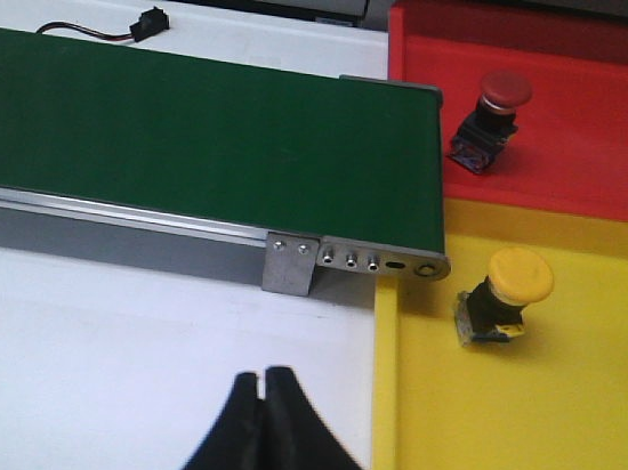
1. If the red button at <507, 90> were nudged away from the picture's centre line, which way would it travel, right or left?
Right
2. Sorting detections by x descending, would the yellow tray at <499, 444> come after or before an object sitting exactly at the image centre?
Before
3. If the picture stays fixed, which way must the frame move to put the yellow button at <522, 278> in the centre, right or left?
Right
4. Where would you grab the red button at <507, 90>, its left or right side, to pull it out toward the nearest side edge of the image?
Right
